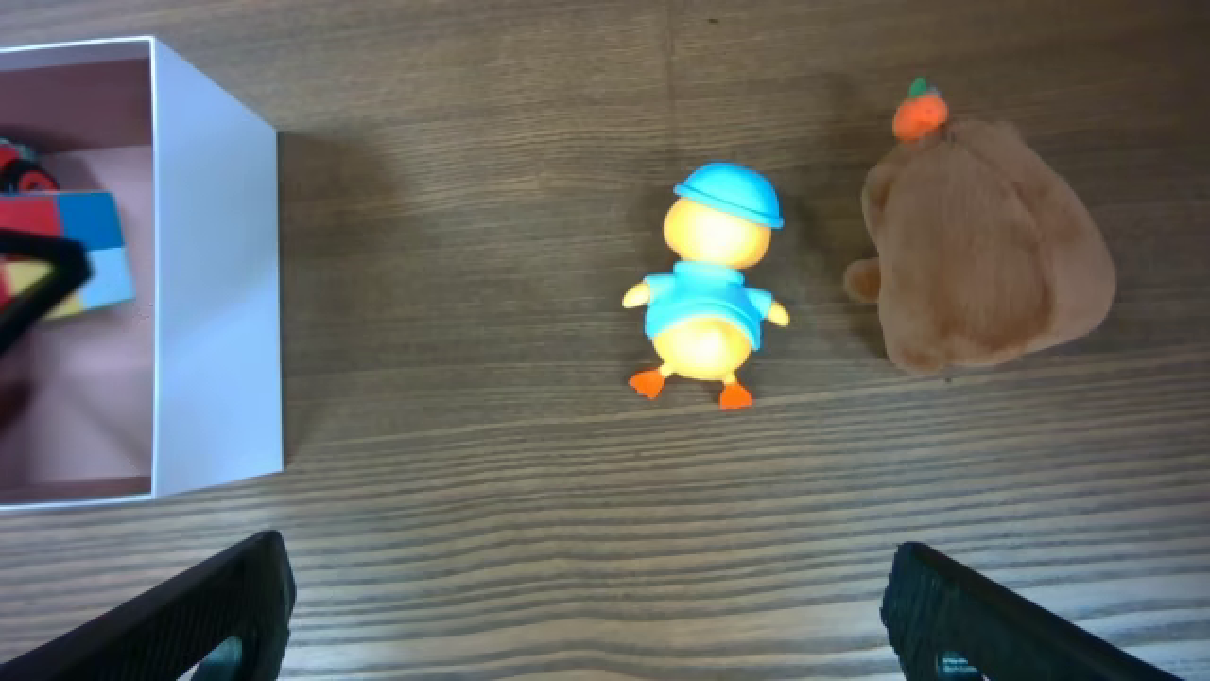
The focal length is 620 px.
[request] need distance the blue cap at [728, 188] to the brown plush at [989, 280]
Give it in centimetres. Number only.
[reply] 11.3
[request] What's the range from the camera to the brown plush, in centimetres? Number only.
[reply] 24.3
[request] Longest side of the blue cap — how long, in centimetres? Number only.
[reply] 4.2
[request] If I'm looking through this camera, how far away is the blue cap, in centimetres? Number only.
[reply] 28.0
